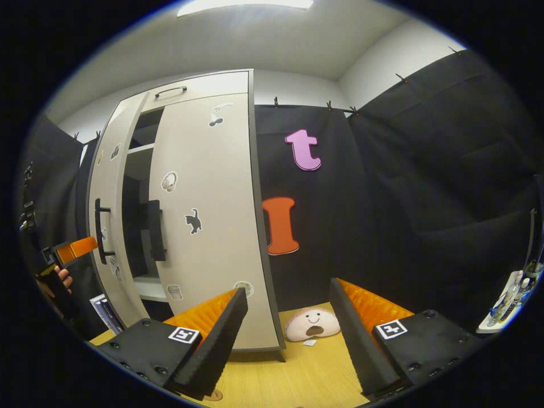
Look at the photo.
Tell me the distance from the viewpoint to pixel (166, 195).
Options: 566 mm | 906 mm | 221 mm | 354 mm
354 mm
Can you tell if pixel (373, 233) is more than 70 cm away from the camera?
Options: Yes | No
Yes
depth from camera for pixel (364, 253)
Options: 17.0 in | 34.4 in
34.4 in
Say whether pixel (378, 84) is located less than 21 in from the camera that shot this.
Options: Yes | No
No
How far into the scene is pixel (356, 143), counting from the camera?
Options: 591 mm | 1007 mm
1007 mm
